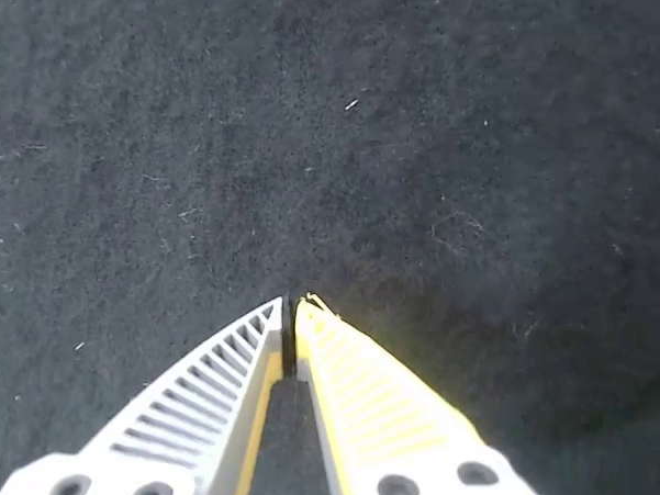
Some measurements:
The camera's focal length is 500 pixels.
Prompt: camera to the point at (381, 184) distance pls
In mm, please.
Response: 148 millimetres

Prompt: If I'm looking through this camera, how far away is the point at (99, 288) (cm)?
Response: 16.4 centimetres

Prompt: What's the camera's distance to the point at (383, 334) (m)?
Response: 0.140 metres

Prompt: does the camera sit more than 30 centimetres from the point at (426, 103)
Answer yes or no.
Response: no

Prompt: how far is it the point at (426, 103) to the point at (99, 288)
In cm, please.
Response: 12.0 centimetres

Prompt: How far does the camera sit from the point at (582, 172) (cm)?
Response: 13.7 centimetres

